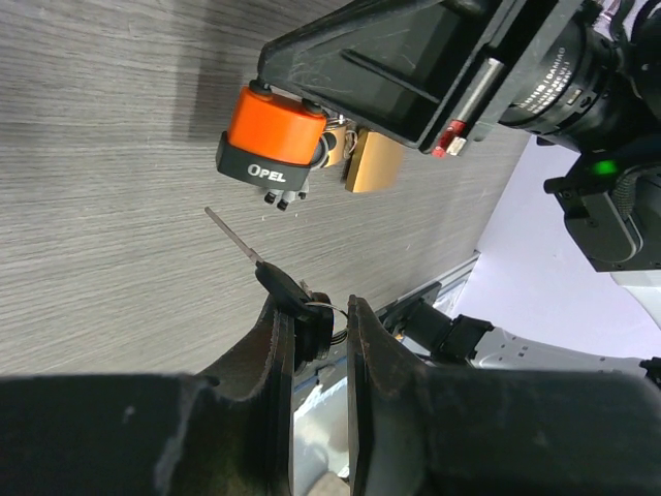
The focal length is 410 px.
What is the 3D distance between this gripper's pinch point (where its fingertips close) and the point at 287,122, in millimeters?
87

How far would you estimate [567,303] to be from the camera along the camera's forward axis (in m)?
0.798

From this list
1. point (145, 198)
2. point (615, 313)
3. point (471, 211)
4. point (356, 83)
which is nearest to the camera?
point (356, 83)

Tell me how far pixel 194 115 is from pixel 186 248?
79mm

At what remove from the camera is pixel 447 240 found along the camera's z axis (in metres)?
0.646

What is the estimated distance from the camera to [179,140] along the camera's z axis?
200mm

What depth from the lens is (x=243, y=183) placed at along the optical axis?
9.77 inches

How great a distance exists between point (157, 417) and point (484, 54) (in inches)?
6.96

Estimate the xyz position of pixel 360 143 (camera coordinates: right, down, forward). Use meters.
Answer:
(0.022, -0.081, 0.308)

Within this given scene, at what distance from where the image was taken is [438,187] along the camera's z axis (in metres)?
0.501

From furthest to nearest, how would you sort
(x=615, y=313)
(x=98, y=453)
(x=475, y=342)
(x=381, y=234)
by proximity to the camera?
1. (x=615, y=313)
2. (x=475, y=342)
3. (x=381, y=234)
4. (x=98, y=453)

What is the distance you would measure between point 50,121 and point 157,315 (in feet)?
0.424

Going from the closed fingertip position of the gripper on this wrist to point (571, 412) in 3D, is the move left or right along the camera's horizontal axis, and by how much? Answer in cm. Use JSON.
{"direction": "right", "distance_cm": 2.3}

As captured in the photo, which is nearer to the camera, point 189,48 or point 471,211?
point 189,48

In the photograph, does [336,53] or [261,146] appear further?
[261,146]

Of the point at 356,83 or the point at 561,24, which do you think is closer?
the point at 561,24

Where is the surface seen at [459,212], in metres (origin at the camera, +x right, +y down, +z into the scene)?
(0.194, -0.058, 0.617)

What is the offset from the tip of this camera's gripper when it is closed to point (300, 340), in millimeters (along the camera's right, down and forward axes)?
(-6, 8, -30)

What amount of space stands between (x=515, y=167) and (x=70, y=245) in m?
0.759

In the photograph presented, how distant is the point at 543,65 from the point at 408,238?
1.124 feet

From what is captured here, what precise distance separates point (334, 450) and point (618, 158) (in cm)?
69.1

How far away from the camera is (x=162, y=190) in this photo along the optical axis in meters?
0.208

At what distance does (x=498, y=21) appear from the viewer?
0.154 m

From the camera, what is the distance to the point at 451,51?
0.167 metres

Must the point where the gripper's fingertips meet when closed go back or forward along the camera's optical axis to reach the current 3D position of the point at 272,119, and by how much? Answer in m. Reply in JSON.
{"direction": "forward", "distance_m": 0.036}

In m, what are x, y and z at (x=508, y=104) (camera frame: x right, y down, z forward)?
(0.076, -0.062, 0.172)

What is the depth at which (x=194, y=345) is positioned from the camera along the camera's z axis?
290 mm
